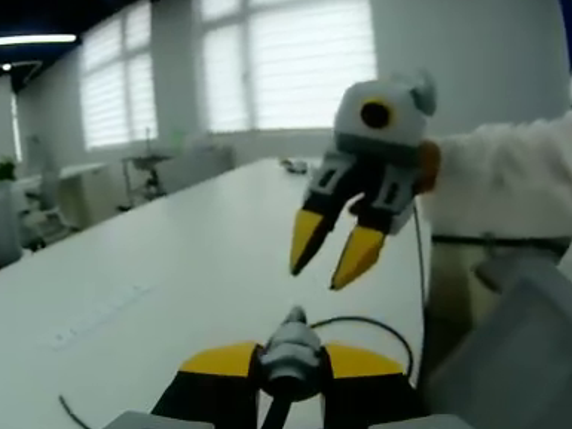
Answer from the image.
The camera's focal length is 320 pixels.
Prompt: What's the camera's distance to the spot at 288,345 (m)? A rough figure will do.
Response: 0.1 m.

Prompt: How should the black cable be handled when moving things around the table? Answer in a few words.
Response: Gently, without pulling or snagging it.

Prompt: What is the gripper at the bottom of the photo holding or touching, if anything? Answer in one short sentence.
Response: It is holding a small grey object with a black cable attached between its yellow-tipped jaws.

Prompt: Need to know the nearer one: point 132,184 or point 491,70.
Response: Point 491,70.

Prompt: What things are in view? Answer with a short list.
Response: White table, two yellow-tipped grippers, black cable, windows, office chairs, person's white sleeve.

